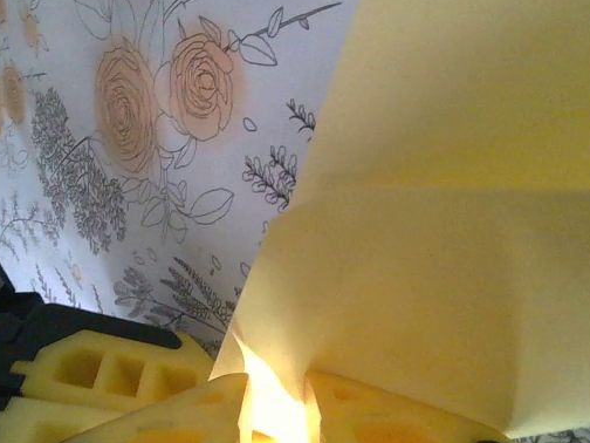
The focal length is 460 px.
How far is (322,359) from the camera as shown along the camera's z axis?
0.271ft

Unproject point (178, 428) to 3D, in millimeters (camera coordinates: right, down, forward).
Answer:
(-18, 32, 70)

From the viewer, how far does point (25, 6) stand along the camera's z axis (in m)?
0.179

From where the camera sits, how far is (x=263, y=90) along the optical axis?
0.100m

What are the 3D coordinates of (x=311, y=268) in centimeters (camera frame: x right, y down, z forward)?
(0.3, 0.8, 7.7)

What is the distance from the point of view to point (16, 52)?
0.195 metres

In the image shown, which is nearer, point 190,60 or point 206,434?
point 206,434

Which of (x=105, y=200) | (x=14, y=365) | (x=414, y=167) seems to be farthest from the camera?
(x=105, y=200)

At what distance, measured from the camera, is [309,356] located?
84 mm

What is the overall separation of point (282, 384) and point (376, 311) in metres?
0.033

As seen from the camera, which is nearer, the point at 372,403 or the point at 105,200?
the point at 372,403

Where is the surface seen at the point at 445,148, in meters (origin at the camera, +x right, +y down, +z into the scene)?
(0.020, -0.010, 0.062)

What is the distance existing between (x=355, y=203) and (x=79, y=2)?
5.21 inches

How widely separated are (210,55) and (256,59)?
0.016 m

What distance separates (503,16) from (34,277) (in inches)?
10.23

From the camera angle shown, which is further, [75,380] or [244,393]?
[75,380]

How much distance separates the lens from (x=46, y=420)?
98 mm

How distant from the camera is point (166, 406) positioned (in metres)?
0.075

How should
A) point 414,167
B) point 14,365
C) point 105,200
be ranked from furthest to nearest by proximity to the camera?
point 105,200, point 14,365, point 414,167

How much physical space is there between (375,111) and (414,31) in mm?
12

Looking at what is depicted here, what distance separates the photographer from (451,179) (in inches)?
2.44

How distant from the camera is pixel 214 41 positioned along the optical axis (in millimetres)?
107
